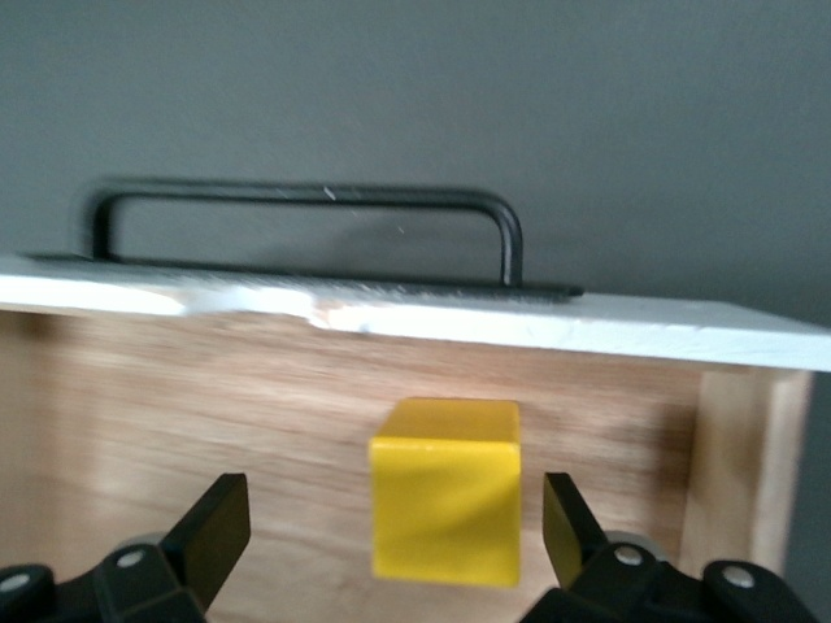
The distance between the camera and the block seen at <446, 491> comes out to 15.7 cm.
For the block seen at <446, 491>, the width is 4.7 cm.
